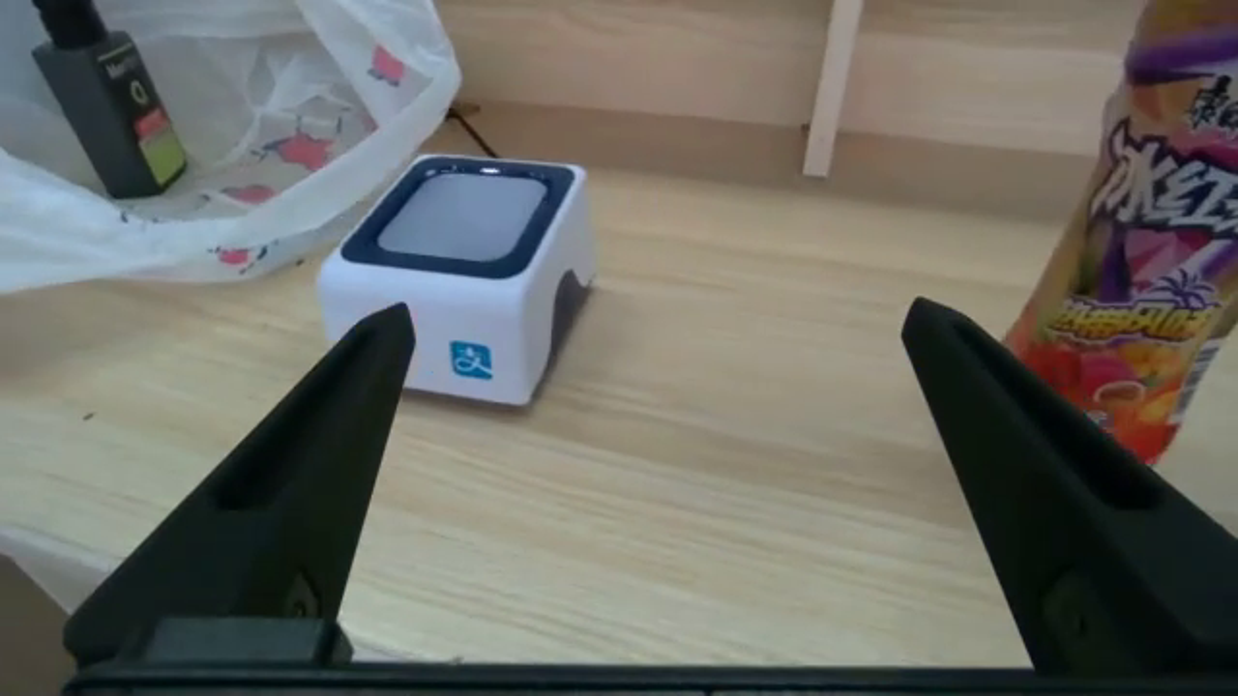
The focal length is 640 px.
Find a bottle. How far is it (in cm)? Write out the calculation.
Location: (91, 66)
Opposite edges: (66, 114), (146, 70)
Size in the image = √((146 − 66)² + (114 − 70)²) = 91 px
Physical size ≈ 6.2 cm
Distance from the camera = focal length × physical size ÷ size in the image = 640 × 6.2 ÷ 91 = 43.6 cm
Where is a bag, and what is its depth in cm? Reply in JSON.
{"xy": [306, 86], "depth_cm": 55.3}
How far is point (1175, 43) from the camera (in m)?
0.170
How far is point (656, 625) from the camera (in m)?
0.214
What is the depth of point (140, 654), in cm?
5.8
